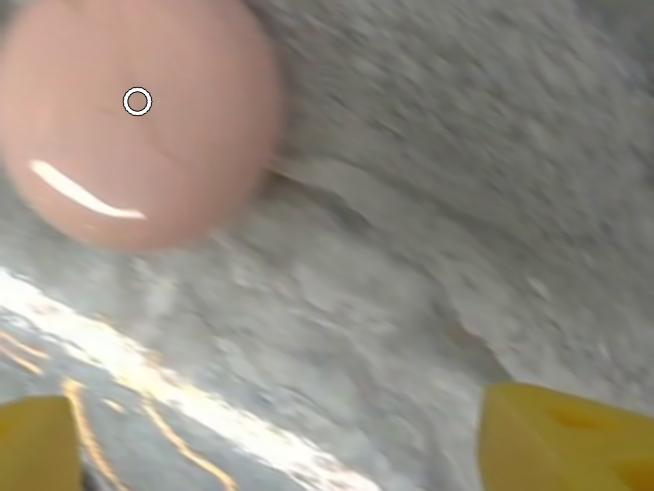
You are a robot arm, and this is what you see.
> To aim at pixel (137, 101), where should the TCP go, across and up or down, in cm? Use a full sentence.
You point straight at pixel (137, 101) after moving 2.1 centimetres to the left and 3.0 centimetres up.
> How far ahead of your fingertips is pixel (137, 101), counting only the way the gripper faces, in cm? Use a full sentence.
Counting only the direction the gripper points, pixel (137, 101) is ahead of the jaw tips by 3.5 centimetres.
